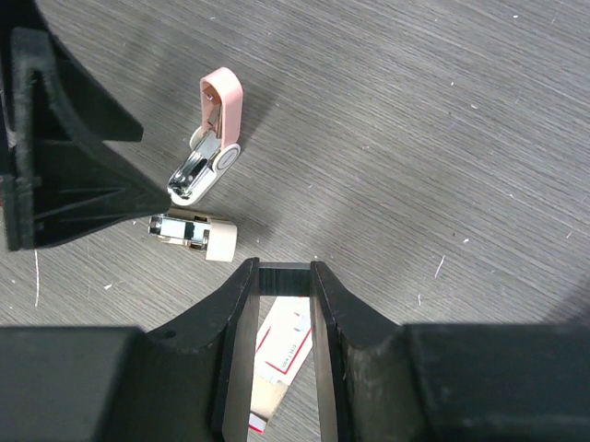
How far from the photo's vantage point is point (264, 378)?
10.32 inches

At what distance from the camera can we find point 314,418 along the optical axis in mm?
262

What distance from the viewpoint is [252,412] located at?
268mm

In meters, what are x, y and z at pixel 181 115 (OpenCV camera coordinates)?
(-0.086, -0.086, 0.284)

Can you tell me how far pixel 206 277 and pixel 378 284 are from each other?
12.9cm

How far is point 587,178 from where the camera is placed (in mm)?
230

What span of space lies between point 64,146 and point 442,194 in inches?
8.75

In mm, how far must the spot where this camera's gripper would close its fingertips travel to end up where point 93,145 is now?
103

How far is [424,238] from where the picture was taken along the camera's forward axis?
0.249 metres

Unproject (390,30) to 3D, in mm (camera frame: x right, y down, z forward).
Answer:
(71, -138, 254)

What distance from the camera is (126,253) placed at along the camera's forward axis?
292 millimetres

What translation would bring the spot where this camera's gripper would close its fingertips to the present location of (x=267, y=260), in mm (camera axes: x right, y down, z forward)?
(-14, 8, 121)

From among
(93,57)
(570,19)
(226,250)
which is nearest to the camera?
(226,250)

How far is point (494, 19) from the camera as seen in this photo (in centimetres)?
24.1

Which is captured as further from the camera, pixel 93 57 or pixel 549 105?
pixel 93 57

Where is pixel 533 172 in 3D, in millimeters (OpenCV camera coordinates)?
(161, -35, 236)

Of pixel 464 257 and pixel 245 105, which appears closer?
pixel 464 257

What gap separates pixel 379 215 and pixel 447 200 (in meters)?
0.047

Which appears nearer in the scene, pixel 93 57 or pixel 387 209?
pixel 387 209

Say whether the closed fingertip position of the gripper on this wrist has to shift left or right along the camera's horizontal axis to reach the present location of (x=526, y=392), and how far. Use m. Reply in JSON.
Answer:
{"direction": "right", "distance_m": 0.022}

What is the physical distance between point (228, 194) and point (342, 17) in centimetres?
15.4

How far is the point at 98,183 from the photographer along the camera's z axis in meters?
0.183

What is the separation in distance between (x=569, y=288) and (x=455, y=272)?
0.070 metres

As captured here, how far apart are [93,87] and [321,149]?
152mm

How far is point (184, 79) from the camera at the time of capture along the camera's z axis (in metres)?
0.283

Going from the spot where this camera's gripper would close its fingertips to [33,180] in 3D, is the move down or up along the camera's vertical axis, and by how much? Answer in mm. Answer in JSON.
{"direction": "up", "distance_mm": 37}

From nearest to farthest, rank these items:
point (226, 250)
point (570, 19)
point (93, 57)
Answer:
1. point (226, 250)
2. point (570, 19)
3. point (93, 57)
